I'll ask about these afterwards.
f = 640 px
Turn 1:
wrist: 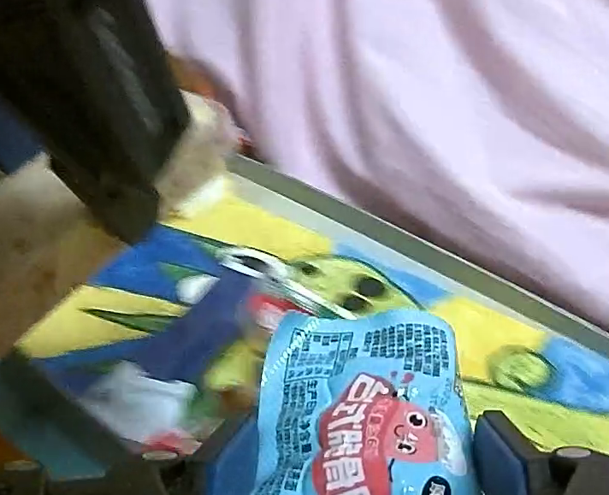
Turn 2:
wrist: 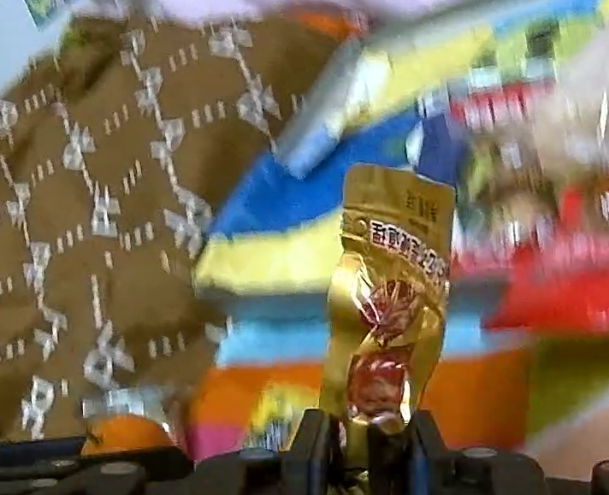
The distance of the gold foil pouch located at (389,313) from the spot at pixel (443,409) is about 0.133 m.
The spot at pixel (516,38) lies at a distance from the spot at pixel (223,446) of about 0.308 m.
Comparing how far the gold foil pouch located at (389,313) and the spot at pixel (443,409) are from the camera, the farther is the spot at pixel (443,409).
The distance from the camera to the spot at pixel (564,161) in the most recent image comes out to 0.217 m.
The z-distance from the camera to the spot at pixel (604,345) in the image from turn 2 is 0.211 m.
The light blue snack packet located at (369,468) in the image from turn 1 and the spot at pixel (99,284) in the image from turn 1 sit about 0.259 m from each other.
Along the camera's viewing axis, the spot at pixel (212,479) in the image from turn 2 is 0.086 m out.
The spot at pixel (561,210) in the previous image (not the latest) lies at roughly 0.439 m from the camera.
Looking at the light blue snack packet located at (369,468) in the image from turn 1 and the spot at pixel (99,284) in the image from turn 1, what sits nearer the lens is the light blue snack packet located at (369,468) in the image from turn 1.
